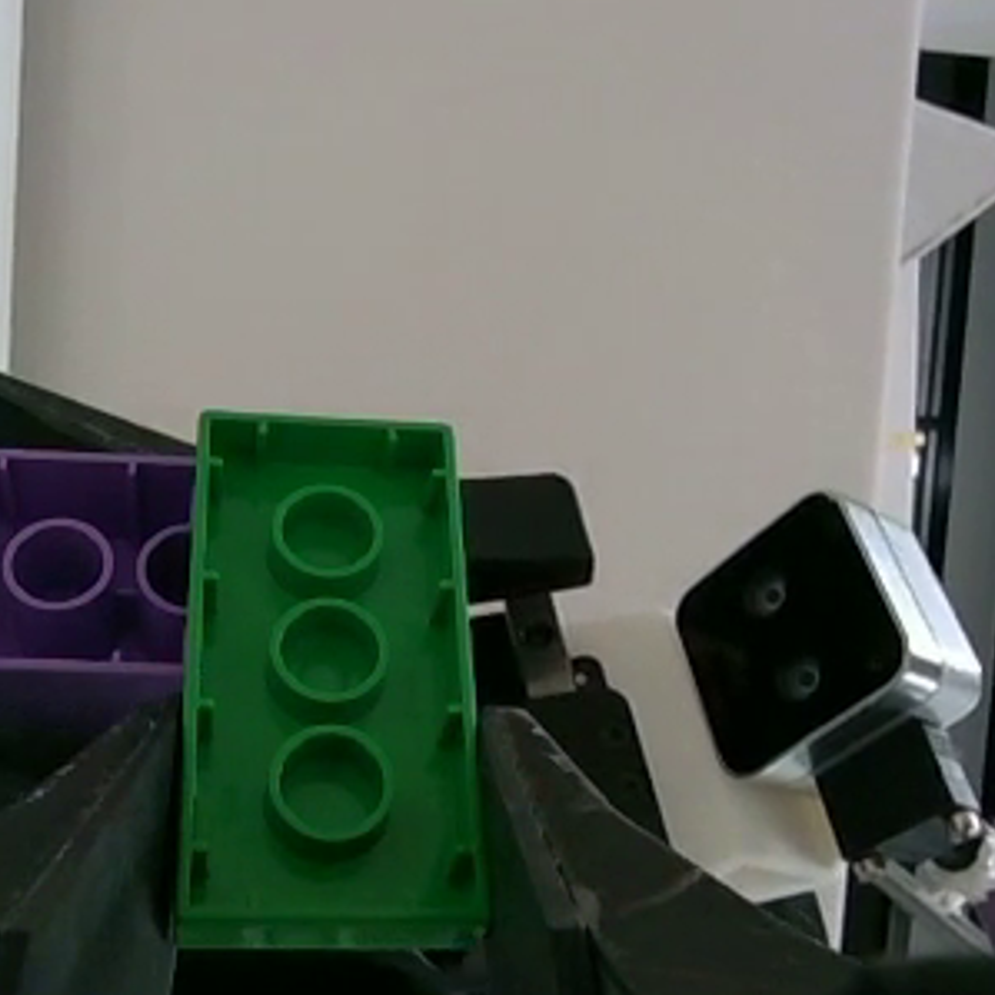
If I exchange the positions of the purple lego near (51,623) and the green brick near (334,697), which way does the green brick near (334,697) travel in this photo, left or right?
(a) right
(b) left
(b)

If the arm swaps the places of the purple lego near (51,623) and the green brick near (334,697), which way does the purple lego near (51,623) travel in the image, right or left?
(a) right
(b) left
(a)

